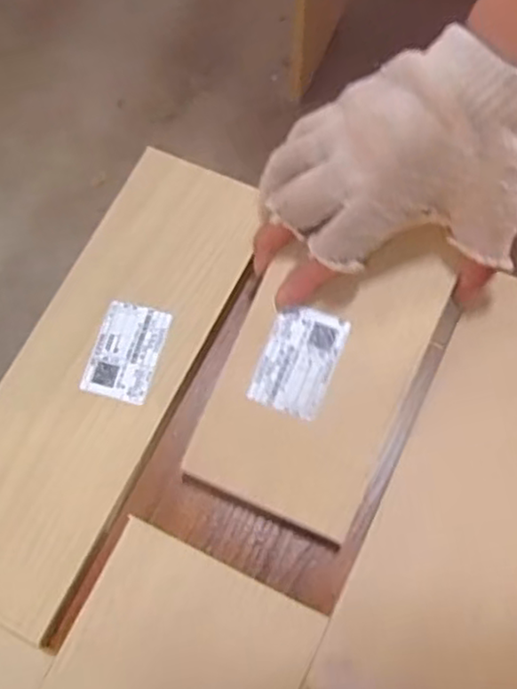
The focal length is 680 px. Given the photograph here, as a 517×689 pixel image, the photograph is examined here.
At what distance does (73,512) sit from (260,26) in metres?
1.075

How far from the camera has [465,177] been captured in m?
0.349

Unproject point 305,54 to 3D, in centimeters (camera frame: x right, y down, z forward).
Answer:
(7.0, -44.6, 109.1)

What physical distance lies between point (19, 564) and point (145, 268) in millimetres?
191

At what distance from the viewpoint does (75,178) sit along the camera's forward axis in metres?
1.138

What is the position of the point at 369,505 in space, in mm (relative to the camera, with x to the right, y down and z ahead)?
(61, 88, 368)

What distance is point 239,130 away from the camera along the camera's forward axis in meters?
1.180

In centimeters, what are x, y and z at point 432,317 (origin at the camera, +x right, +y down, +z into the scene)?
(9.5, -1.4, 38.2)

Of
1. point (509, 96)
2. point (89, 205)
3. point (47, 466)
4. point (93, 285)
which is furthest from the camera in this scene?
point (89, 205)

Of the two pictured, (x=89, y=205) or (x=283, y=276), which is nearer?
(x=283, y=276)

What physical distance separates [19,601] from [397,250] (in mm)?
281

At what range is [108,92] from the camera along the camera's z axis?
118.2cm

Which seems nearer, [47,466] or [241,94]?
[47,466]

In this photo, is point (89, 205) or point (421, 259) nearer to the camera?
point (421, 259)

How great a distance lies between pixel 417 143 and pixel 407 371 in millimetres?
118

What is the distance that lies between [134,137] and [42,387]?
2.855 feet

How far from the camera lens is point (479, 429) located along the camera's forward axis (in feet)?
1.270

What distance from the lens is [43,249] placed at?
1.111m

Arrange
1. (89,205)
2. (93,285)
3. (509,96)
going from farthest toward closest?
1. (89,205)
2. (93,285)
3. (509,96)

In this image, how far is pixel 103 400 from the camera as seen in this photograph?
390mm

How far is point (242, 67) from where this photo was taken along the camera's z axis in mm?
1193

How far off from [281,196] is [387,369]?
112mm

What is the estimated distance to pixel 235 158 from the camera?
3.893 ft
